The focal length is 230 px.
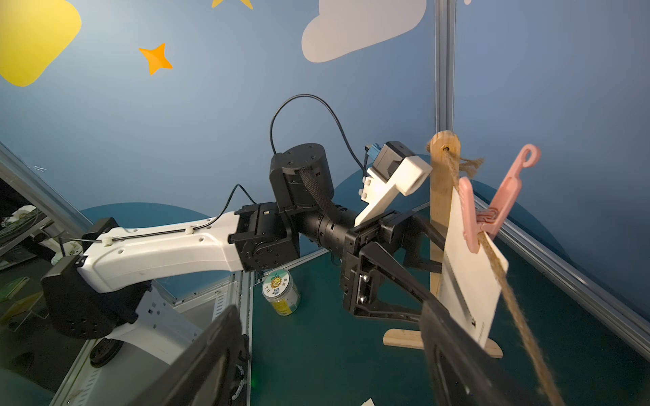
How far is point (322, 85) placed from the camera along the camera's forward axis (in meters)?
0.543

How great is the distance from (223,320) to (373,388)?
20.98 inches

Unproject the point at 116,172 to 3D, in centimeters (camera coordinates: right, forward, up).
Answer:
(-48.3, 52.4, 3.9)

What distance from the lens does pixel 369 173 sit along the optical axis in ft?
0.837

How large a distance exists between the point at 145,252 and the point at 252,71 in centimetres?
38.9

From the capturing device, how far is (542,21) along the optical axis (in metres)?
0.374

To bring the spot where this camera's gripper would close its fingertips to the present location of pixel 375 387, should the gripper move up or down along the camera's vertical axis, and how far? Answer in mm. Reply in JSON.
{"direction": "down", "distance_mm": 327}

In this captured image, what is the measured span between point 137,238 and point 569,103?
679mm

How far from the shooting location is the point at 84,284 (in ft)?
0.876

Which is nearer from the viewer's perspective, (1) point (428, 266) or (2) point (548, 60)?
(1) point (428, 266)

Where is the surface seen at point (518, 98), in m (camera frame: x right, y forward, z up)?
(0.389, 0.457, 0.171)

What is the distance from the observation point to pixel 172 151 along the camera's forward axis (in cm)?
53.3

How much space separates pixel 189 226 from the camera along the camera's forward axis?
0.287 meters

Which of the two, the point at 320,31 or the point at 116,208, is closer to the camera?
the point at 320,31

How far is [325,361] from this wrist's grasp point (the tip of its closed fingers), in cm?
53.7

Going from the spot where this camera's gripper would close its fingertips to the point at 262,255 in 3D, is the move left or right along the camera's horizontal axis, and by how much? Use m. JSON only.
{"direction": "left", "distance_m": 0.079}

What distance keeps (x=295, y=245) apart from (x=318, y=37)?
1.410 ft

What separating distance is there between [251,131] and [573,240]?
28.54 inches

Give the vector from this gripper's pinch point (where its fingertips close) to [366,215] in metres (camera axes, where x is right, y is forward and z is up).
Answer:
(0.045, 0.154, 0.026)

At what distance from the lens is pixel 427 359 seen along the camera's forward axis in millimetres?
76

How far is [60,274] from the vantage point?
0.247 meters

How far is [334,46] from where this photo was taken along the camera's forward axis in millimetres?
511

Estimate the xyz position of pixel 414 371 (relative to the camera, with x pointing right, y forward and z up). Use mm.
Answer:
(184, 469, -349)

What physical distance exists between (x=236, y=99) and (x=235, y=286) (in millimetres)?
526

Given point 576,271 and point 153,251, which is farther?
point 576,271

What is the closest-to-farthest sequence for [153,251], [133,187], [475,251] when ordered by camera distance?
1. [475,251]
2. [153,251]
3. [133,187]

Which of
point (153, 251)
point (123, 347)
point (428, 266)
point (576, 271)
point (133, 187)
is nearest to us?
point (428, 266)
